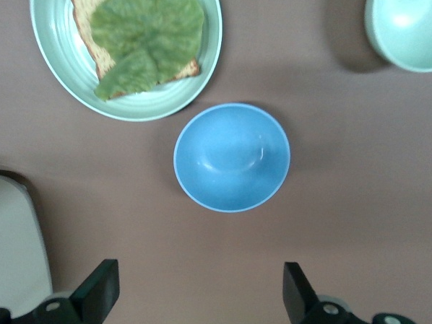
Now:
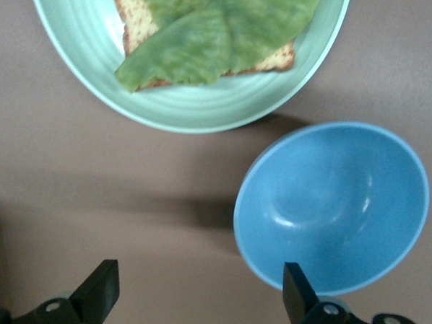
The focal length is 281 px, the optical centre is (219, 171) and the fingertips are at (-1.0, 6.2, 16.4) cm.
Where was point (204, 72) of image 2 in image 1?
[143, 85]
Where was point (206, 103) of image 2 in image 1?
[153, 101]
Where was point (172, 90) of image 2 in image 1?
[130, 96]
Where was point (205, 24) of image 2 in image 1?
[138, 59]
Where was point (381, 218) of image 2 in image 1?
[270, 161]
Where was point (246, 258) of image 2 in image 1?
[189, 194]
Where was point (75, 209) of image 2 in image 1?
[84, 178]
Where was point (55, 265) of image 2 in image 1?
[78, 217]
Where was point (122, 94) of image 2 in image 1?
[101, 103]
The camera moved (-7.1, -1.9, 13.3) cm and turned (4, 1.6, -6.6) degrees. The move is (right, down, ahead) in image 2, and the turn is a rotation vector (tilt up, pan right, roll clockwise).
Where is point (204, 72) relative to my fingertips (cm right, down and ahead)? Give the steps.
Same point in image 1: (143, 85)
Lens distortion: small
Without the rotation = (143, 85) rotated by (-4, -1.6, 6.6) degrees = (145, 97)
Shift in x = 145 - 204 = -59 px
Pixels from centre = 145 - 219 = -74 px
Depth = (focal length * move right - pixels from centre * move ahead) / shift = (281 * (-7.1) - (-74) * 13.3) / (-59) = (-1995.1 - (-984.2)) / (-59) = -1010.9 / (-59) = 17.1 cm
Right of the camera = (x - centre x) * depth / focal length = (204 - 219) * 17.1 / 281 = -0.9 cm
Down from the camera = (y - centre y) * depth / focal length = (72 - 171) * 17.1 / 281 = -6.0 cm
Offset = (right, down, depth) - fingertips = (-0.9, -6.0, 17.1) - (-1.0, 6.2, 16.4) = (0.1, -12.2, 0.7) cm
Is that point where the fingertips would close? no
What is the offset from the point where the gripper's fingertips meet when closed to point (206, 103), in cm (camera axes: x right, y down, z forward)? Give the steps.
Same point in image 1: (153, 101)
Lens distortion: small
Without the rotation = (153, 101) rotated by (-4, -1.6, 6.6) degrees = (153, 114)
Shift in x = 153 - 206 = -53 px
Pixels from centre = 153 - 219 = -66 px
Depth = (focal length * move right - pixels from centre * move ahead) / shift = (281 * (-7.1) - (-66) * 13.3) / (-53) = (-1995.1 - (-877.8)) / (-53) = -1117.3 / (-53) = 21.1 cm
Right of the camera = (x - centre x) * depth / focal length = (206 - 219) * 21.1 / 281 = -1.0 cm
Down from the camera = (y - centre y) * depth / focal length = (103 - 171) * 21.1 / 281 = -5.1 cm
Offset = (right, down, depth) - fingertips = (-1.0, -5.1, 21.1) - (-1.0, 6.2, 16.4) = (0.0, -11.3, 4.7) cm
Is that point where the fingertips would close? no
